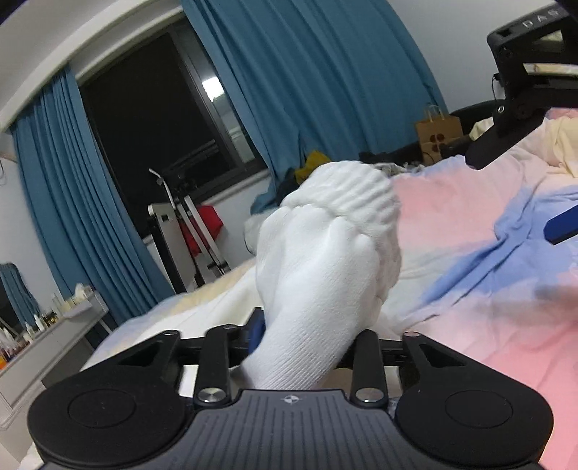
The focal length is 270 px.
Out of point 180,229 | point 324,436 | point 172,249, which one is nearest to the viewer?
point 324,436

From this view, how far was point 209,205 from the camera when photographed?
5.601 feet

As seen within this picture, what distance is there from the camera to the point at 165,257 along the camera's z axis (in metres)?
1.017

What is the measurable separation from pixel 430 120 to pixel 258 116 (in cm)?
110.7

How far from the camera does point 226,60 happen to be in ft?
4.635

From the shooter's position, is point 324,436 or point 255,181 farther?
point 255,181

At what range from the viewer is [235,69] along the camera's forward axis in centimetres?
142.8

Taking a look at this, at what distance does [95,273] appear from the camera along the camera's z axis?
5.394 ft

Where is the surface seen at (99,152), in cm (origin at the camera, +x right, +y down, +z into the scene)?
(-148.1, -78.6, 159.0)

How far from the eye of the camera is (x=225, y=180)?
1742 millimetres

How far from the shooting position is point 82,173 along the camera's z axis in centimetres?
150.1

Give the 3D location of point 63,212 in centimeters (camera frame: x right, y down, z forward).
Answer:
(-175.3, -32.3, 150.4)

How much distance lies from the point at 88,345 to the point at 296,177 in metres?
2.066

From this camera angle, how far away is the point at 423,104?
5.540 feet

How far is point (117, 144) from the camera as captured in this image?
167.1 centimetres

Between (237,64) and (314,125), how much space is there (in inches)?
26.50

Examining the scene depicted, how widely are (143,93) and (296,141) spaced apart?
133.2 centimetres

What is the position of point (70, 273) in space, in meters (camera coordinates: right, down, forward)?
(-1.732, 0.148, 1.595)

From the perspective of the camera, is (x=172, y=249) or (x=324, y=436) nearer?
(x=324, y=436)

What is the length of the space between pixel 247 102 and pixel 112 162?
1.171m

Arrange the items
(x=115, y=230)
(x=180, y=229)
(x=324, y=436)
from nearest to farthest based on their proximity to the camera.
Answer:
(x=324, y=436) → (x=180, y=229) → (x=115, y=230)

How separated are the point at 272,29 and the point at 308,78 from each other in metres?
0.498
